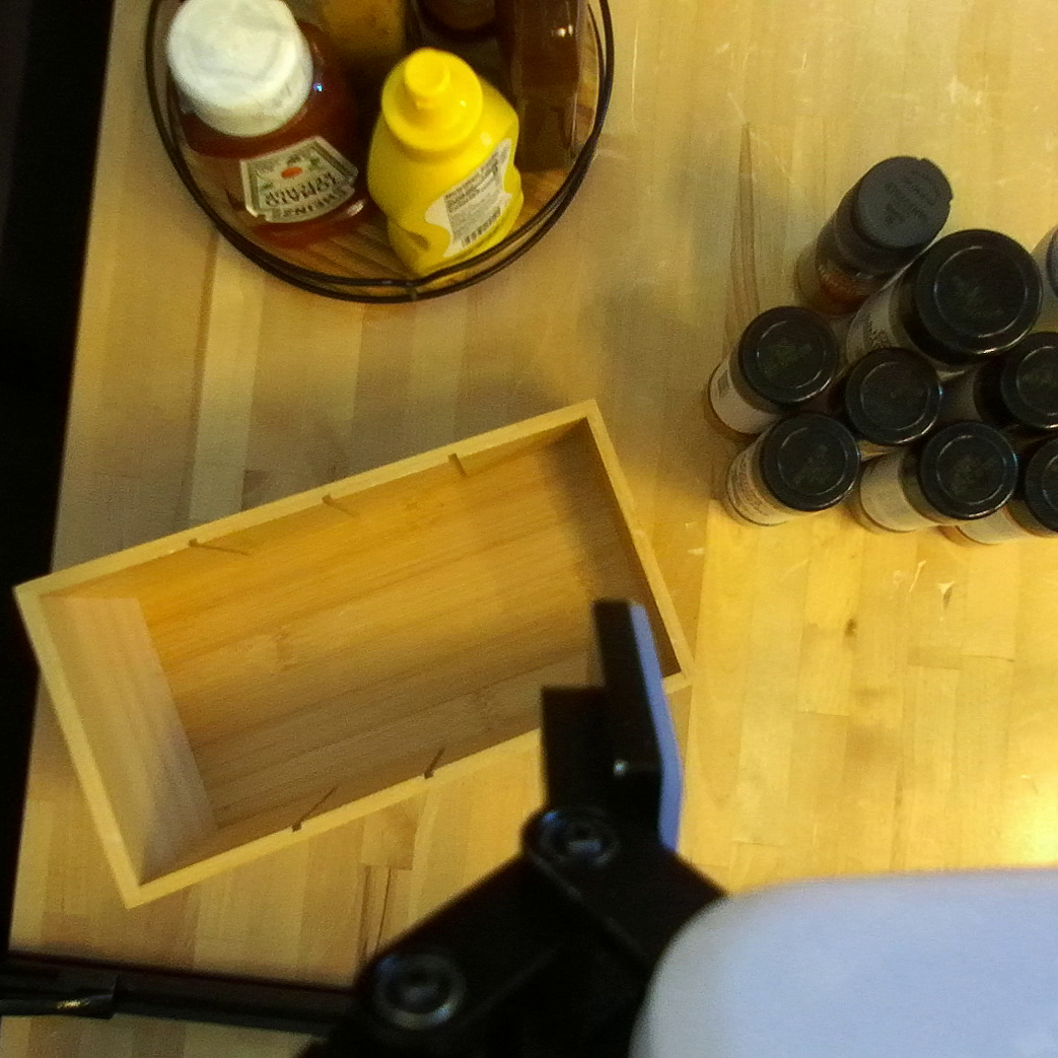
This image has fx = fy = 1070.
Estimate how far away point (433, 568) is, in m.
0.572
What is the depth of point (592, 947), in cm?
9.8
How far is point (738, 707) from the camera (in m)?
0.572
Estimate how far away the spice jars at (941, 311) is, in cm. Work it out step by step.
Actual span ≈ 4.9 cm
Edge pixels: (905, 270), (980, 357)
Span in the image = √((980 - 905)² + (357 - 270)²) = 115 px
Distance = focal length · actual span / span in the image = 1070 · 4.9 / 115 = 45.6 cm
